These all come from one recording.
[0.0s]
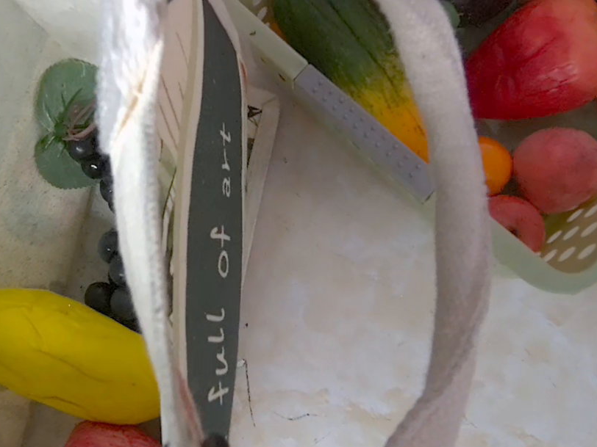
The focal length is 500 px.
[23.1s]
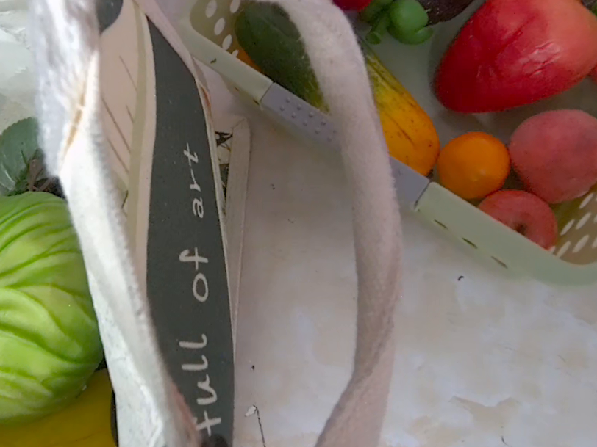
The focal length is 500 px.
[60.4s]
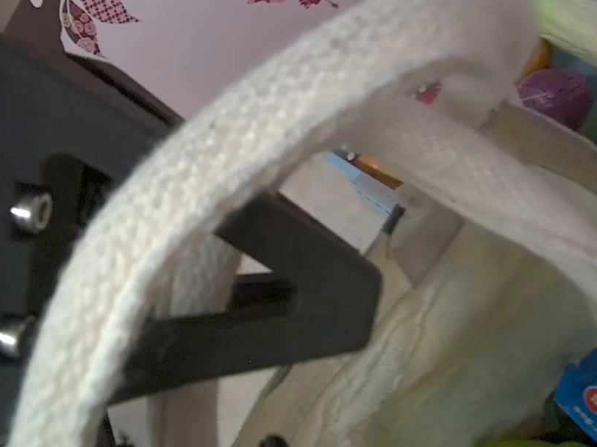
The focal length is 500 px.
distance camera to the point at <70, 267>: 70 mm
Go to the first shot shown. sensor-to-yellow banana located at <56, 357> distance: 227 mm
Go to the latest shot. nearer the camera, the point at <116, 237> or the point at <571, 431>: the point at <116, 237>
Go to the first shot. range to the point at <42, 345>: 224 mm
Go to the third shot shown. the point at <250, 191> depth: 73 mm
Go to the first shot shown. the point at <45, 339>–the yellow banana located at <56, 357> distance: 9 mm
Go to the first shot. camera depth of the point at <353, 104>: 236 mm
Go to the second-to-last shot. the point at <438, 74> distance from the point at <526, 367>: 148 mm
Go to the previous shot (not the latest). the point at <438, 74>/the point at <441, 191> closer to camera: the point at <441, 191>
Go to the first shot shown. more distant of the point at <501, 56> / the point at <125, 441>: the point at <501, 56>
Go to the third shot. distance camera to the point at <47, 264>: 85 mm
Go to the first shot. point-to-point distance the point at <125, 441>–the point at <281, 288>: 119 mm
